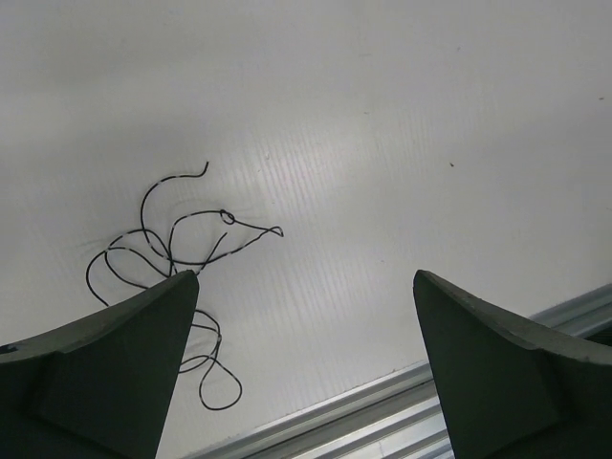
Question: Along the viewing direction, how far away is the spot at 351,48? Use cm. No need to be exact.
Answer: Approximately 28 centimetres.

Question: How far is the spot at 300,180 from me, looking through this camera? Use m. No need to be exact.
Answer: About 0.28 metres.

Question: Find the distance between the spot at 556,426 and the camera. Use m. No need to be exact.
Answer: The spot at 556,426 sits about 0.06 metres away.

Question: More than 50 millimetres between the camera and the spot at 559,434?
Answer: yes

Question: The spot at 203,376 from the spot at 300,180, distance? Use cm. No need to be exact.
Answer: The distance is about 17 centimetres.

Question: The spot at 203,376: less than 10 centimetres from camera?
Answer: no

